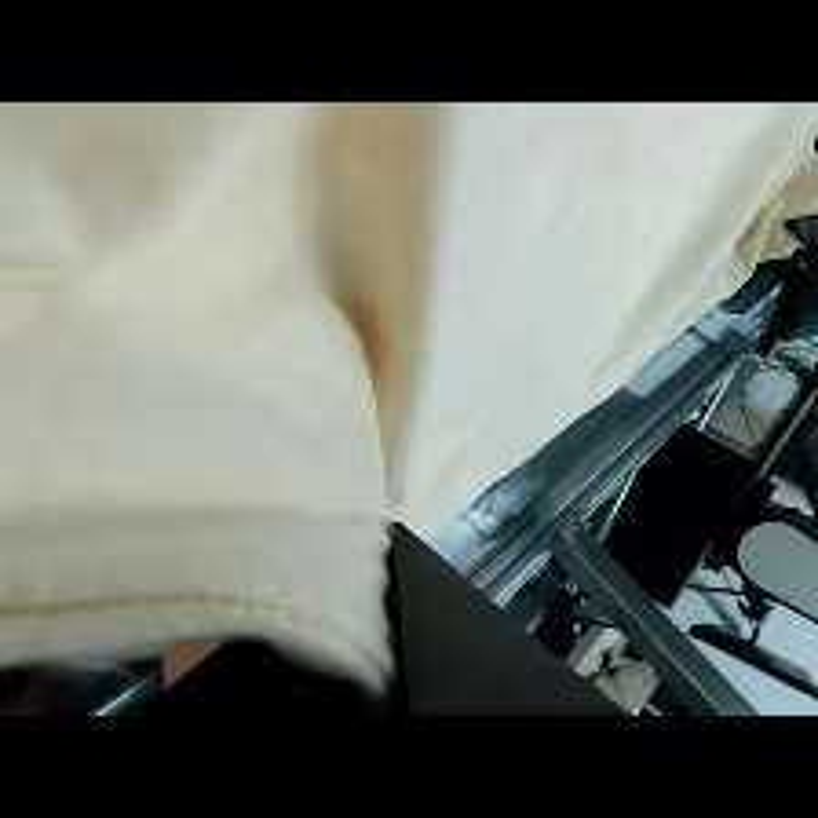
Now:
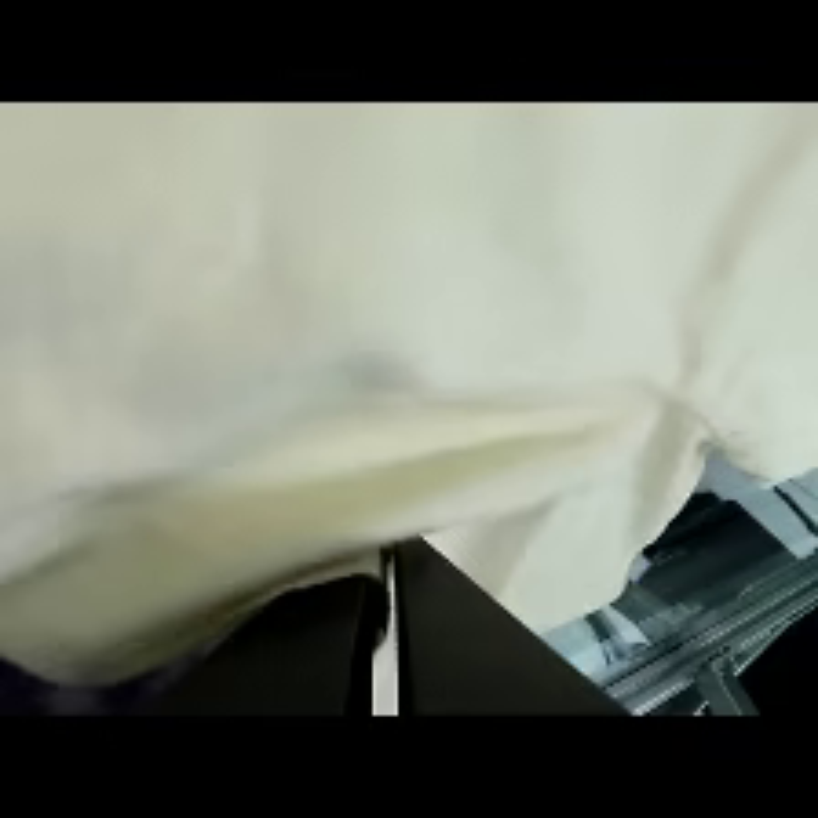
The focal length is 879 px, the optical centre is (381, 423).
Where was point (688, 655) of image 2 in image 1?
[544, 526]
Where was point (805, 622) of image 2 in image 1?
[657, 459]
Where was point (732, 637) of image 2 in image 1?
[580, 500]
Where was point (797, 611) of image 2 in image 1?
[646, 451]
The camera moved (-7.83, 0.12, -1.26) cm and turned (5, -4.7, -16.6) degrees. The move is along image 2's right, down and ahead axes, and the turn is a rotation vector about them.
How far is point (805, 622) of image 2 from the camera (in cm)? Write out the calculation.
In image 1: (657, 459)
Lens distortion: small
Without the rotation = (657, 459) rotated by (-5, 4.7, 16.6) degrees = (707, 629)
Parallax in x = 707 - 805 = -98 px
Pixels from centre = 707 - 381 = 326 px
Depth = (focal length * move right - pixels from centre * move ahead) / parallax = (879 * (-7.83) - 326 * (-1.26)) / (-98) = (-6882.57 - (-410.76)) / (-98) = -6471.81 / (-98) = 66.0 cm
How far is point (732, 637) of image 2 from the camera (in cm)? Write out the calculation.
In image 1: (580, 500)
Lens distortion: small
Without the rotation = (580, 500) rotated by (-5, 4.7, 16.6) degrees = (617, 646)
Parallax in x = 617 - 732 = -115 px
Pixels from centre = 617 - 381 = 236 px
Depth = (focal length * move right - pixels from centre * move ahead) / parallax = (879 * (-7.83) - 236 * (-1.26)) / (-115) = (-6882.57 - (-297.36)) / (-115) = -6585.21 / (-115) = 57.3 cm
